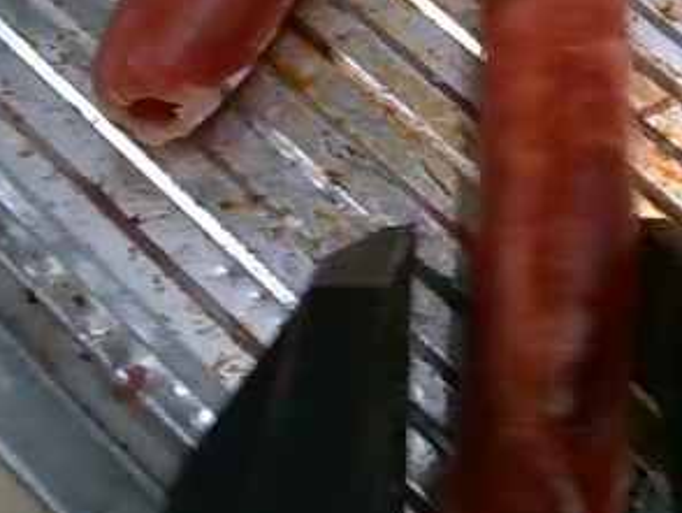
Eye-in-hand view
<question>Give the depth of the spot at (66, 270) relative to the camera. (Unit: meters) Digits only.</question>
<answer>0.111</answer>
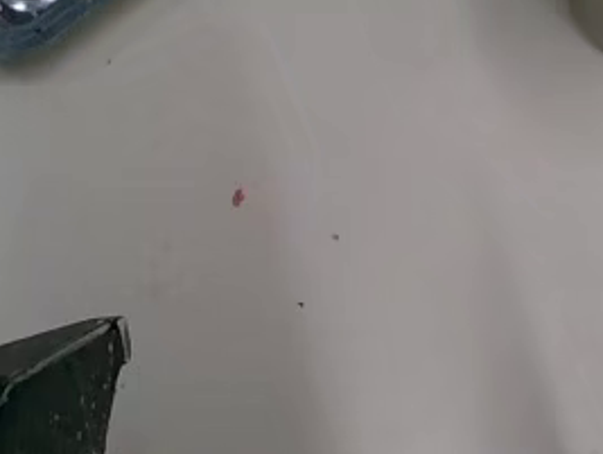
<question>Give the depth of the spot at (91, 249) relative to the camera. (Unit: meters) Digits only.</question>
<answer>0.207</answer>
